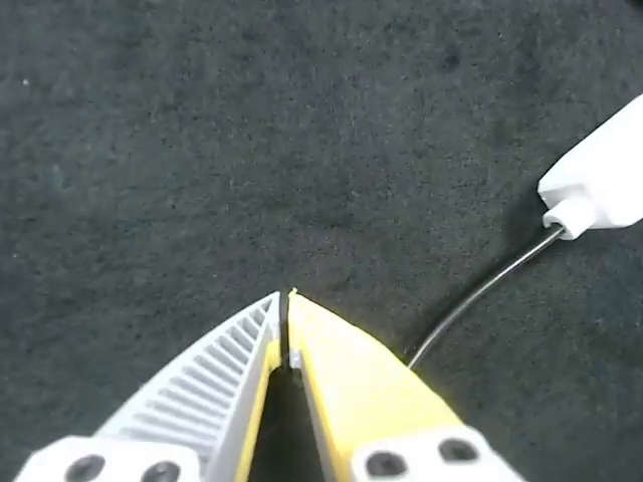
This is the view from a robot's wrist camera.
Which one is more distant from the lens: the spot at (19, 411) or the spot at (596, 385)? The spot at (596, 385).
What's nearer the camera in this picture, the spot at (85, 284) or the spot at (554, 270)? The spot at (85, 284).
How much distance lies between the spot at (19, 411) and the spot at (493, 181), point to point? 149mm.
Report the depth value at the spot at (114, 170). 125mm.
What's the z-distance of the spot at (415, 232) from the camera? 137mm.
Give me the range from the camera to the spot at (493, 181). 143mm.
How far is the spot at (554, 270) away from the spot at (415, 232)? 47mm.
